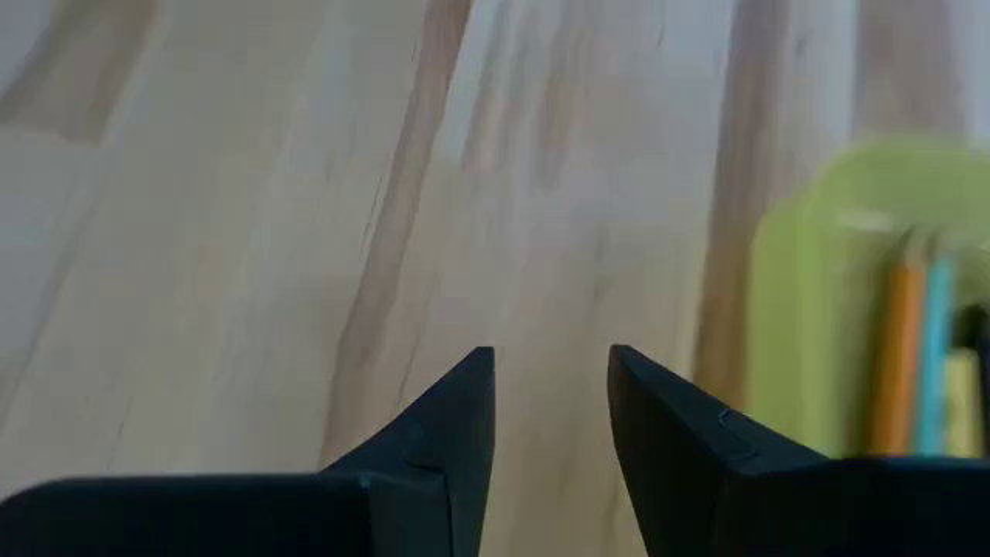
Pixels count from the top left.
Input: Sideways, where's the light blue pencil seen at (x=936, y=322) compared to the fingertips?
A: 11.3 cm right
B: 11.3 cm left
Output: A: 11.3 cm right
Input: To aim the TCP right at the orange pencil seen at (x=891, y=426), is that up or down in the image?
A: up
B: down
Output: B: down
Input: Is the orange pencil seen at (x=891, y=426) left or right of the gripper, and by how much?
A: 9.5 cm left
B: 9.5 cm right
Output: B: 9.5 cm right
Input: What forward distance along the approach axis separates the fingertips from the orange pencil seen at (x=891, y=426)?
Output: 1.7 cm
Input: How far forward of the tool tip is the light blue pencil seen at (x=936, y=322), along the tool axis?
A: 3.3 cm
B: 1.9 cm
Output: A: 3.3 cm
